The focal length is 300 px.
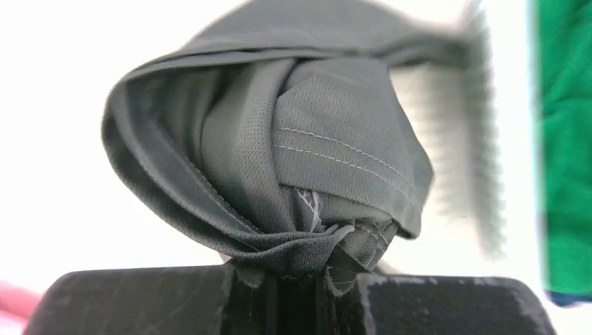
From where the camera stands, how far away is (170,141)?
0.405 ft

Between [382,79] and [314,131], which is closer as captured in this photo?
[314,131]

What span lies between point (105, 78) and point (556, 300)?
0.347 m

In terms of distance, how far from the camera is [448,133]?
231 mm

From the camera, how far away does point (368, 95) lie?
138 millimetres

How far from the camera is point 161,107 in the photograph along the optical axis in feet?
0.417

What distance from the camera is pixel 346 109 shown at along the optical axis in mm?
129

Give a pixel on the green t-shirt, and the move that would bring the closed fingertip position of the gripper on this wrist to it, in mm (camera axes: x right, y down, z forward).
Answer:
(565, 153), offset (155, -36, 25)

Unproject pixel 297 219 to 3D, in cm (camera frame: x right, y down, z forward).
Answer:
(-0.2, 1.8, 11.6)

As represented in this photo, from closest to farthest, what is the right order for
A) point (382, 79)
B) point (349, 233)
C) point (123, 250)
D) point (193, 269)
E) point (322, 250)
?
point (193, 269) < point (322, 250) < point (349, 233) < point (382, 79) < point (123, 250)

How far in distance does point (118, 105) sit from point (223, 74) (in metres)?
0.046

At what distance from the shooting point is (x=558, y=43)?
169 millimetres

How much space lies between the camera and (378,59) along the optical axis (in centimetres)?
18.4

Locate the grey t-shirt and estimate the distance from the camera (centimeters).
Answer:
(279, 160), 11.6 centimeters

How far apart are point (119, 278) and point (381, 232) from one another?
10.9 cm

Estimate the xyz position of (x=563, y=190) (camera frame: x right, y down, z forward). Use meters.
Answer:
(0.155, 0.011, 0.178)

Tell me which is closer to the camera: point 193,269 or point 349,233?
point 193,269

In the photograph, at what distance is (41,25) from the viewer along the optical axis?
0.218 meters

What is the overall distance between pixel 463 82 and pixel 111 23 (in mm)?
262
